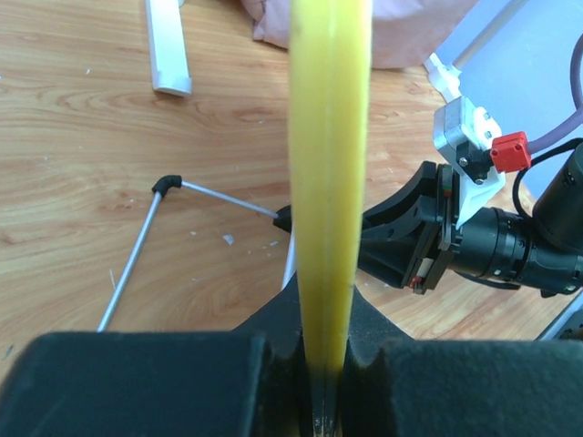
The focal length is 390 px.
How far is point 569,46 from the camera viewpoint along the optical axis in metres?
0.673

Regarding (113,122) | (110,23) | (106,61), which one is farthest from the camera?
(110,23)

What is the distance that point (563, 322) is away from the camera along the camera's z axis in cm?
51.5

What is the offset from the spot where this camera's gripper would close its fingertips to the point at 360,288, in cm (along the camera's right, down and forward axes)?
(5.4, 4.7, 22.4)

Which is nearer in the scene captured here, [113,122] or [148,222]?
[148,222]

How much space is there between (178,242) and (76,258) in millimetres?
68

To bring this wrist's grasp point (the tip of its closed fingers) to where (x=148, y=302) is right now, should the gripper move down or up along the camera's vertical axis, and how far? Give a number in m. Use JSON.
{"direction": "down", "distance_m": 0.037}

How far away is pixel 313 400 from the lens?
0.074 m

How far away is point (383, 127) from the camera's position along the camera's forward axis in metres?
0.553

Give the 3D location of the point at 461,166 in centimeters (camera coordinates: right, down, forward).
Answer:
(10.9, -3.4, 24.4)

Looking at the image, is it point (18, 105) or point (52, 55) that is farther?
point (52, 55)

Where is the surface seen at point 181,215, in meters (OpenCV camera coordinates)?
(-0.087, -0.002, 0.323)

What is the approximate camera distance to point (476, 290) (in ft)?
1.496

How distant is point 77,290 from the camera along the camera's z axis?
25.8 centimetres

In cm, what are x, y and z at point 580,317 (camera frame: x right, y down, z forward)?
(41.7, 14.3, 52.6)

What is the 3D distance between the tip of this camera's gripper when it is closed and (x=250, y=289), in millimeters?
176

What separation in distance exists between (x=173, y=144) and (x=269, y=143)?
0.102 meters

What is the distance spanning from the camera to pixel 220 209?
1.126 feet

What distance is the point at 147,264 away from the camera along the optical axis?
0.288m

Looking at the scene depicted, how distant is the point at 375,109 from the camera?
572 mm

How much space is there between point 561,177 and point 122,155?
32.6 centimetres

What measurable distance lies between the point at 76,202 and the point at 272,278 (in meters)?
0.154

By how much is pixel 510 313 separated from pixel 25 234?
49.8 centimetres

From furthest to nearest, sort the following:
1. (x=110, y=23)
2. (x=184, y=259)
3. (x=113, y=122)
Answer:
(x=110, y=23) → (x=113, y=122) → (x=184, y=259)

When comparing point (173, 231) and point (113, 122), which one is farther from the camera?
point (113, 122)

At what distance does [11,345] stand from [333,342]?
0.232 meters

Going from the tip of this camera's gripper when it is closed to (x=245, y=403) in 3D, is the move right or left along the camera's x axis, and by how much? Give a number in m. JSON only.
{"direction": "left", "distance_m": 0.017}
